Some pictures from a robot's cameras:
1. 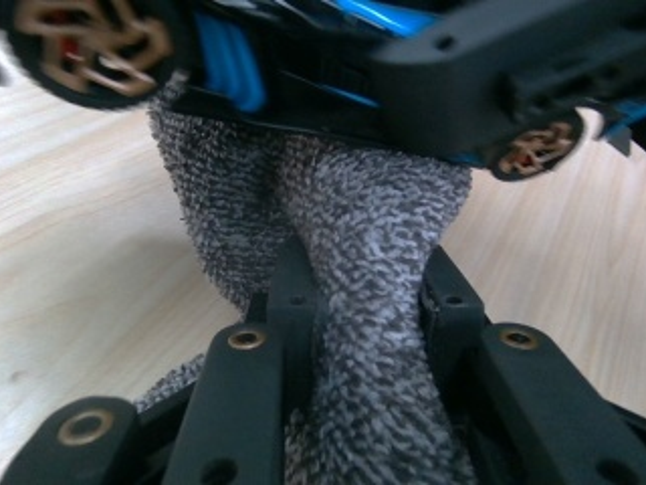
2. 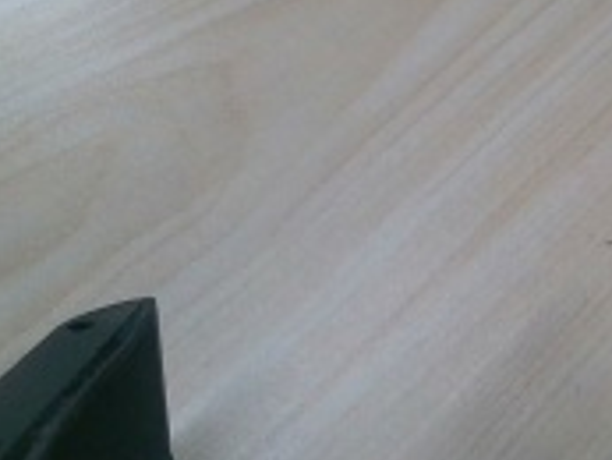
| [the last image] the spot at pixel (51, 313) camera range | 5.1 inches |
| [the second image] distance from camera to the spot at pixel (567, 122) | 6.2 inches |
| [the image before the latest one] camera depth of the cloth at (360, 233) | 3.0 inches |
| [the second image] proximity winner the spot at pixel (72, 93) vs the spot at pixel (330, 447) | The spot at pixel (330, 447) |
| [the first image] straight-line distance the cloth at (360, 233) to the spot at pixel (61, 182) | 4.7 inches |
